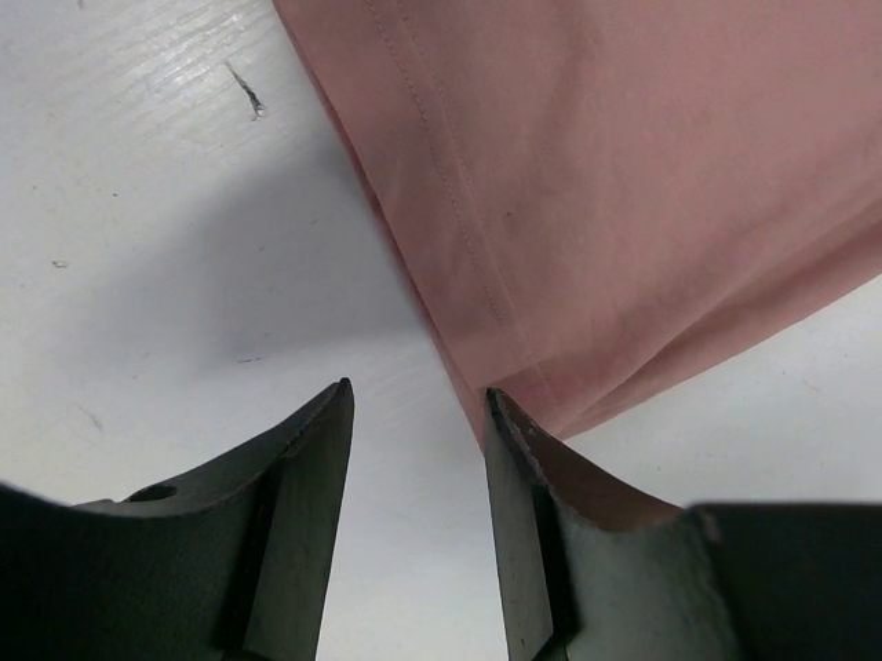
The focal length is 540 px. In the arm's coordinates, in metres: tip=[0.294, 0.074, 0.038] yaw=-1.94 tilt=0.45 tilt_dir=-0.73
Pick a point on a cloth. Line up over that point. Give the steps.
Cloth: at (620, 189)
Where the gripper would land: (405, 344)
Error right in the image ~ 0.067 m
Error up in the image ~ 0.049 m
Image right, in the arm's axes = (cos(yaw), sin(yaw)) = (cos(-1.94), sin(-1.94)) = (-0.361, -0.933)
Image up, in the arm's axes = (-sin(yaw), cos(yaw)) = (0.933, -0.361)
Move = error right * image right + error up * image up = 0.067 * (-0.361, -0.933) + 0.049 * (0.933, -0.361) = (0.022, -0.080) m
Goal = tip + move = (0.294, 0.074) + (0.022, -0.080) = (0.316, -0.006) m
Length of the move = sqrt(0.022**2 + (-0.080)**2) = 0.083 m
Already lined up (within 0.02 m)? 0.083 >= 0.02, so no
